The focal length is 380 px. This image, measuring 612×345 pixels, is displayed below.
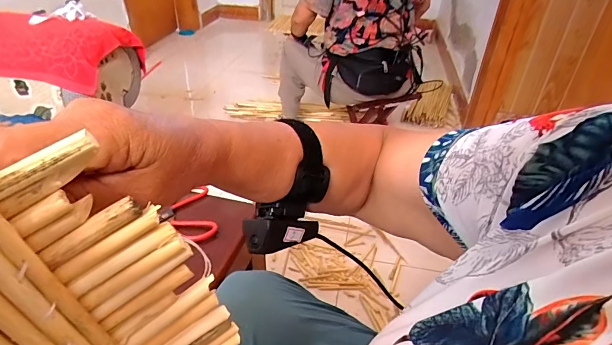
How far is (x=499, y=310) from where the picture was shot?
204mm

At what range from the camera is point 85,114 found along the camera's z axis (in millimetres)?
166

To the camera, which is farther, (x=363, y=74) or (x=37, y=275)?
(x=363, y=74)

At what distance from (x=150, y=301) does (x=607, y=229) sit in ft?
0.735

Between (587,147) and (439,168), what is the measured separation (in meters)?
0.097

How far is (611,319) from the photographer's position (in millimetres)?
157

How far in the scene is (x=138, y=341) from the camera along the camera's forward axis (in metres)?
0.186

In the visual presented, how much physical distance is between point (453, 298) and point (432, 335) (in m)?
0.031

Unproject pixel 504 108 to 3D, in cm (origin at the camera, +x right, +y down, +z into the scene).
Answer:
(109.6, -35.2, 207.4)

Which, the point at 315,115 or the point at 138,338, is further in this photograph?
the point at 315,115

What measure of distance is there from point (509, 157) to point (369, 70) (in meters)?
1.168

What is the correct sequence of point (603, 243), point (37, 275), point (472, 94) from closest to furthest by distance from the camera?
point (37, 275) → point (603, 243) → point (472, 94)

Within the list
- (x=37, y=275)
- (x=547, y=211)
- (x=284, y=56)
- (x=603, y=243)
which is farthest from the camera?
(x=284, y=56)

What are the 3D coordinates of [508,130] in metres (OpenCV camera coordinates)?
(0.140, -0.029, 0.260)

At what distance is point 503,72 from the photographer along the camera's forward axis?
1966 mm

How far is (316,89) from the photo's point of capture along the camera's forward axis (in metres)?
1.820

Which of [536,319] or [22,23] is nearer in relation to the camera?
[536,319]

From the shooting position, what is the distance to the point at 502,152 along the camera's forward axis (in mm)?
250

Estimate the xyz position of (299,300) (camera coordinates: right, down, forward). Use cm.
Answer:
(-0.9, 17.8, 52.5)

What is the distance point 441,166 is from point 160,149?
7.98 inches

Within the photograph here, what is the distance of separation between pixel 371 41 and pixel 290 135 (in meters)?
1.172

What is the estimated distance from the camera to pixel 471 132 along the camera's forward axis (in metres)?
0.292

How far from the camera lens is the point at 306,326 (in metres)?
0.495
